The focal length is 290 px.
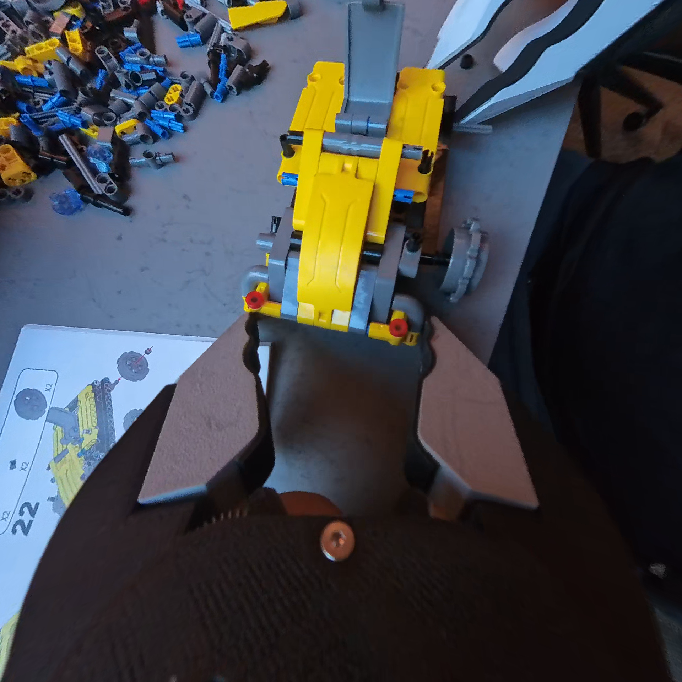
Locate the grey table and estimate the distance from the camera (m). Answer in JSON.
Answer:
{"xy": [177, 251], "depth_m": 0.158}

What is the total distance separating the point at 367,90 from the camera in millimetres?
133

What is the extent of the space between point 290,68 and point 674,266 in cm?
26.8

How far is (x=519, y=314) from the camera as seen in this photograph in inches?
9.31

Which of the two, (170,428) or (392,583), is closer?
(392,583)

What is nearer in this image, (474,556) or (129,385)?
(474,556)

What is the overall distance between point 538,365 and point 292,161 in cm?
23.4

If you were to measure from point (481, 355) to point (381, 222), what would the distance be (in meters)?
0.088

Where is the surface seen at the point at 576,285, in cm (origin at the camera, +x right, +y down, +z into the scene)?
(17.9, -4.2, 21.8)

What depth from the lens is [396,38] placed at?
0.389 feet

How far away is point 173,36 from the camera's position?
0.190 meters

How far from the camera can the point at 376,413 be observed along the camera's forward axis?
0.472 feet

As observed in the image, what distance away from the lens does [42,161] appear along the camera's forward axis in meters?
0.161

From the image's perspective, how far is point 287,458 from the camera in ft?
0.452

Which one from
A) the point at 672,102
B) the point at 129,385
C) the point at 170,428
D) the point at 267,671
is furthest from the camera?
the point at 672,102

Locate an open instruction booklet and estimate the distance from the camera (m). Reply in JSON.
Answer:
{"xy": [74, 406], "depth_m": 0.138}

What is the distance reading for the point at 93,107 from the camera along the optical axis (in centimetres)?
16.4

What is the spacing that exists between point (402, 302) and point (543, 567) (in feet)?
0.306

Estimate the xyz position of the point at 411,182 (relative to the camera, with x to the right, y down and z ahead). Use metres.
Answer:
(0.031, -0.070, 0.127)
